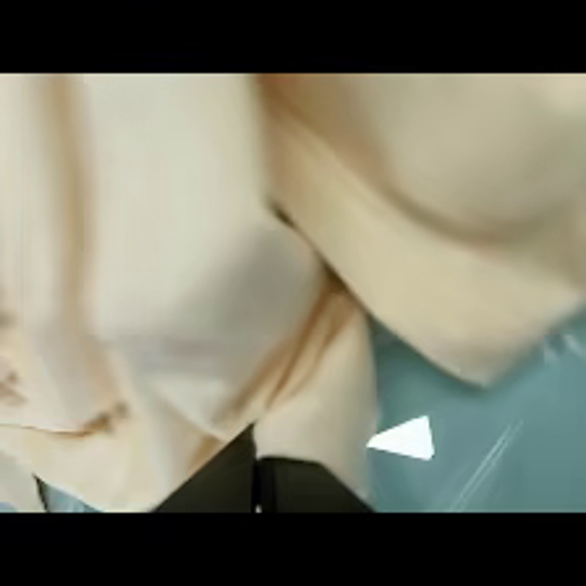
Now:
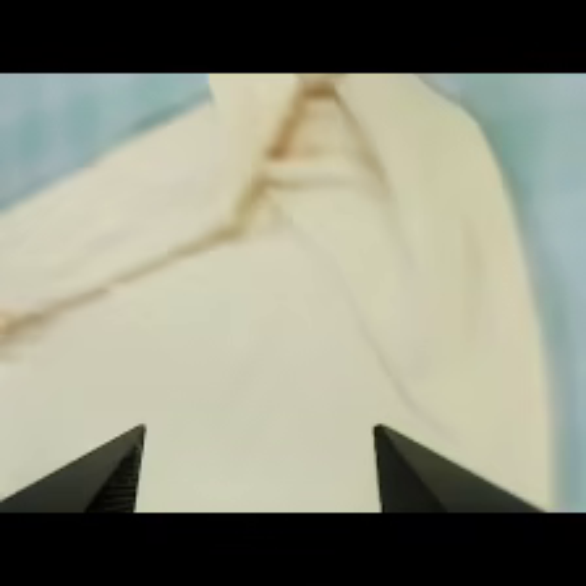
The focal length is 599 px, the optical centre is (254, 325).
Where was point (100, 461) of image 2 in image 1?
on the gripper
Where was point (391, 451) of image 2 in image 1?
on the gripper
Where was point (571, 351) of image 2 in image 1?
out of view
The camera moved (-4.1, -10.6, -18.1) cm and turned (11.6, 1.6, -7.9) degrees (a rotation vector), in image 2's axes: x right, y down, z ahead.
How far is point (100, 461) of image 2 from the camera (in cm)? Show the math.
In image 1: it moves with the camera, so can't triangulate
Depth by eye ≈ 16.0 cm
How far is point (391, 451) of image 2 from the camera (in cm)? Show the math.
In image 1: it moves with the camera, so can't triangulate
Depth by eye ≈ 17.7 cm
